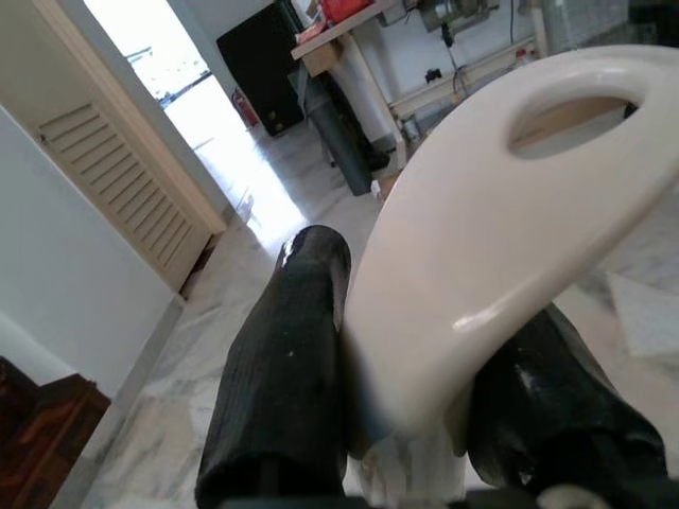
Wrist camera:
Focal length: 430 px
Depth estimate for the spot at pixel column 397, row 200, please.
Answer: Maybe 7 cm.
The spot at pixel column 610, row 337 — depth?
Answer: Roughly 87 cm.
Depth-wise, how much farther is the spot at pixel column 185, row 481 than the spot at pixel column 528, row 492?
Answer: It's 103 cm deeper.
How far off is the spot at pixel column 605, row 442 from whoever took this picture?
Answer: Somewhere near 7 cm.
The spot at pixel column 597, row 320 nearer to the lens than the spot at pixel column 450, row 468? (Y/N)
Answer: N.
